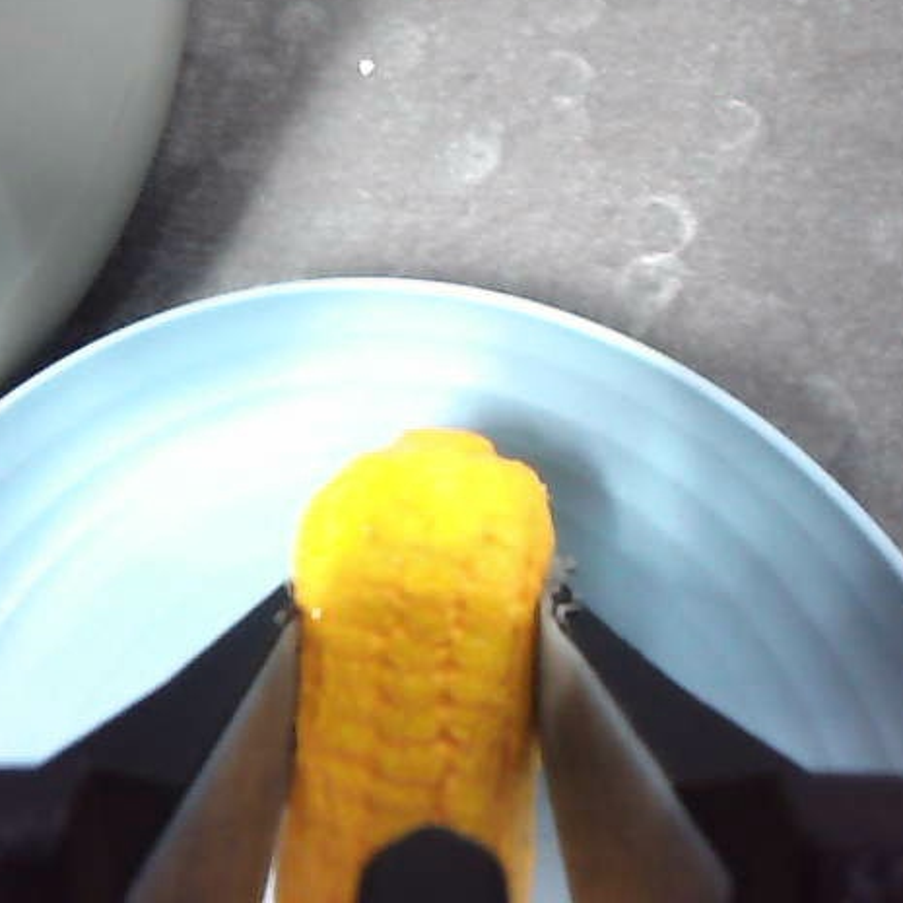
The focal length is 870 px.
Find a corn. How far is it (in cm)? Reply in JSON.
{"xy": [428, 542], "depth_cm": 11.6}
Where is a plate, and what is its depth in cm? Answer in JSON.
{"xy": [107, 515], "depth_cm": 16.5}
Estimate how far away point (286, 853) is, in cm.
11.2
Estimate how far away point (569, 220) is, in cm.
16.9
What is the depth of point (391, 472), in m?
0.12
